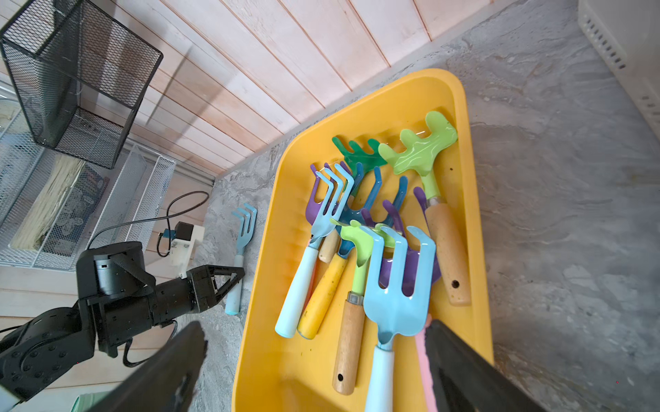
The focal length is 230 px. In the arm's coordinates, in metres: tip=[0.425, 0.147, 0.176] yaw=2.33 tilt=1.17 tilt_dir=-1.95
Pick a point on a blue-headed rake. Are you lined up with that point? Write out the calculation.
Blue-headed rake: at (396, 295)
Where the gripper would land, going straight down: (451, 341)
Gap right in the image ~ -0.029 m
Gap up in the image ~ 0.033 m
Image right, in the arm's axes = (cos(yaw), sin(yaw)) = (cos(2.33), sin(2.33)) = (-0.688, 0.725)
Image up, in the arm's axes = (-sin(yaw), cos(yaw)) = (-0.725, -0.688)
Move = gap right * image right + gap up * image up = -0.029 * (-0.688, 0.725) + 0.033 * (-0.725, -0.688) = (-0.004, -0.044) m
New position = tip + move = (0.425, 0.147) + (-0.004, -0.044) = (0.421, 0.103) m
Distance to move = sqrt((-0.004)**2 + (-0.044)**2) = 0.044 m
Lined up (within 0.02 m)? 0.044 >= 0.02, so no
